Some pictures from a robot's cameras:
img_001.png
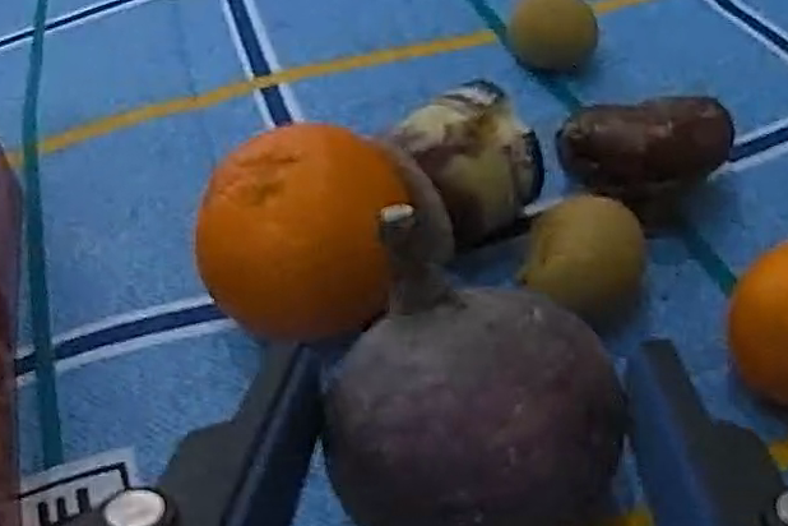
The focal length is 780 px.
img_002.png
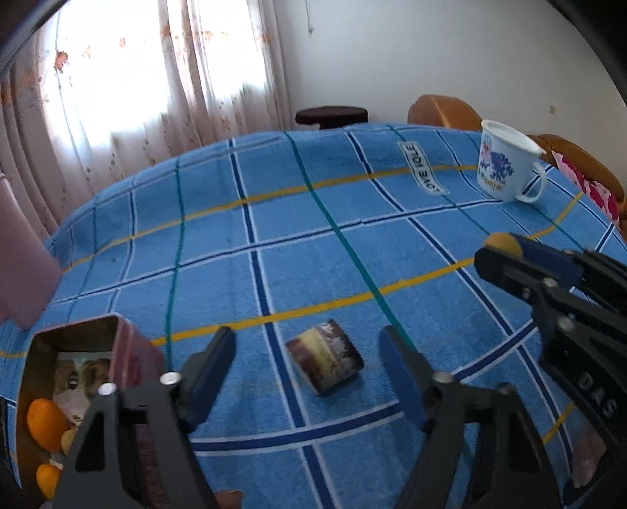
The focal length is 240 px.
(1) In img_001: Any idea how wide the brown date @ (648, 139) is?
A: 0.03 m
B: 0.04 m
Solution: B
